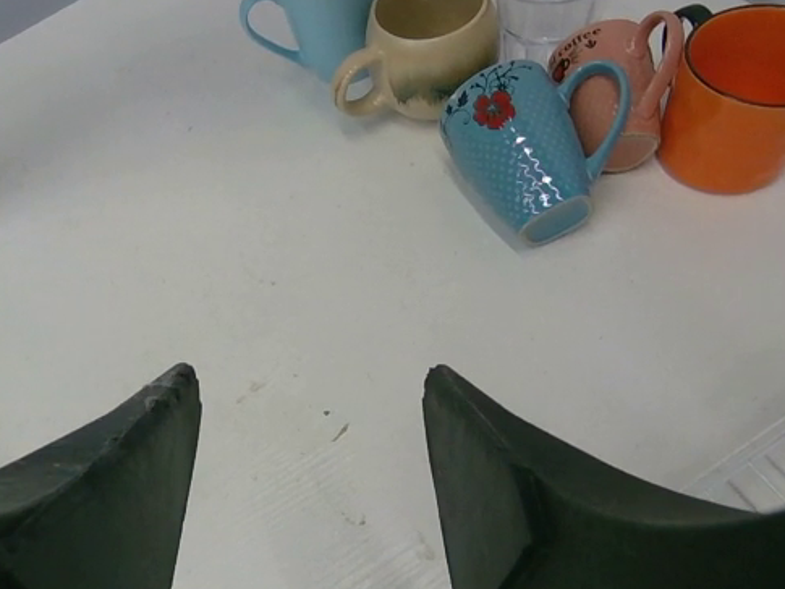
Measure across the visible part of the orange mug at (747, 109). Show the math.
Real size ≈ 11.6 cm
Edges: (736, 194), (762, 4)
Size in pixels = √((762 - 736)² + (194 - 4)²) = 192 px
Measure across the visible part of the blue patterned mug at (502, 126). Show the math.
Real size ≈ 11.0 cm
Edges: (446, 105), (604, 166)
Size in pixels = √((604 - 446)² + (166 - 105)²) = 169 px
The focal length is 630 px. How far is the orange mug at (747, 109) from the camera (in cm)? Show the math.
Depth = focal length × real size / size in pixels = 630 × 11.6 / 192 = 38.1 cm
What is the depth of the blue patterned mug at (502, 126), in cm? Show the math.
Depth = focal length × real size / size in pixels = 630 × 11.0 / 169 = 41.0 cm
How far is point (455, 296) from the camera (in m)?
0.429
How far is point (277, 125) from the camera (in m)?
0.547
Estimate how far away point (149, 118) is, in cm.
58.6
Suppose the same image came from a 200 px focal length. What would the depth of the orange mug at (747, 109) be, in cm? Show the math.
Depth = focal length × real size / size in pixels = 200 × 11.6 / 192 = 12.1 cm
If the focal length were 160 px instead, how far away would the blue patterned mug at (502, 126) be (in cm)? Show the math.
Depth = focal length × real size / size in pixels = 160 × 11.0 / 169 = 10.4 cm
